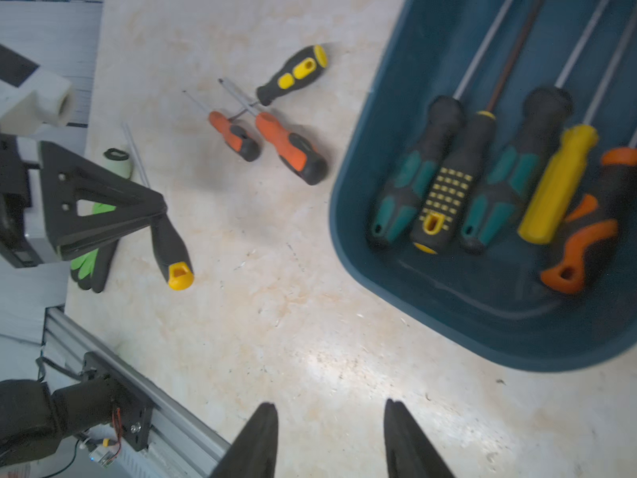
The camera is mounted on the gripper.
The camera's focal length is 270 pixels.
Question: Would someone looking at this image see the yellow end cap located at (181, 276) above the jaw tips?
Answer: Yes

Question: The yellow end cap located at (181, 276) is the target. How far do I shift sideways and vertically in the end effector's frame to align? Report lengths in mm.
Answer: Left 130 mm, then down 31 mm

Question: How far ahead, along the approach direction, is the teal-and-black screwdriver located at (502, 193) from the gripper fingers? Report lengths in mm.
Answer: 98 mm

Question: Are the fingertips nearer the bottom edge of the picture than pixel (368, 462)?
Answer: No

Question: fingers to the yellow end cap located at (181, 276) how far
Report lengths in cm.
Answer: 18.9 cm

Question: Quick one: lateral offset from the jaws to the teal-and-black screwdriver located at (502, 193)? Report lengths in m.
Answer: Right 0.102 m

